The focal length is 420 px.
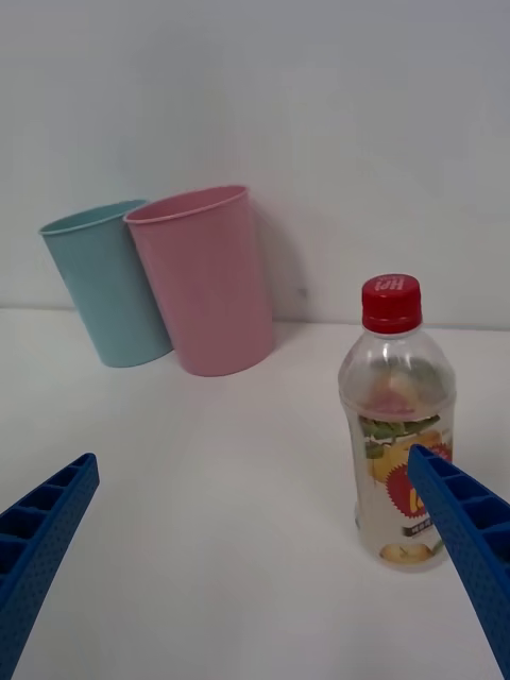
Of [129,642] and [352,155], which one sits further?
[352,155]

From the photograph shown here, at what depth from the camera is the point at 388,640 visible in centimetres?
25.8

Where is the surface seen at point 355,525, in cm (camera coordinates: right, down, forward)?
(8.4, 14.6, 33.2)

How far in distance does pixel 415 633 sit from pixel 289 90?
54.4cm

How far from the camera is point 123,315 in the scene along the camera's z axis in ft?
1.969

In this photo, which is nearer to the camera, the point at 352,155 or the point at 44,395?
the point at 352,155

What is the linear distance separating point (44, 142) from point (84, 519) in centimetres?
64.3

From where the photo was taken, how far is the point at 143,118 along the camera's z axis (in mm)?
605

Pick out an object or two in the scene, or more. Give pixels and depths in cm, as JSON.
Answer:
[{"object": "pink bin", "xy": [205, 281], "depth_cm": 50.3}, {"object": "light blue bin", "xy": [102, 285], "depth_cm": 57.8}, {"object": "PET bottle", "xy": [396, 425], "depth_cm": 22.9}]

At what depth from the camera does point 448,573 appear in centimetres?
28.5

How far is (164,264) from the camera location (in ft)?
1.636

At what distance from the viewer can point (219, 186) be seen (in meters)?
0.590

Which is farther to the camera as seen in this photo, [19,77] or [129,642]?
[19,77]

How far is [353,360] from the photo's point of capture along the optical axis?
0.246 meters

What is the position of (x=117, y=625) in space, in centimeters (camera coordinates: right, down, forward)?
(-9.7, 20.6, 30.1)

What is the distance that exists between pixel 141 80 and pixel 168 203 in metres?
0.172

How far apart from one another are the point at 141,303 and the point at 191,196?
0.558ft

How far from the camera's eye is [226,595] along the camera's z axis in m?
0.304
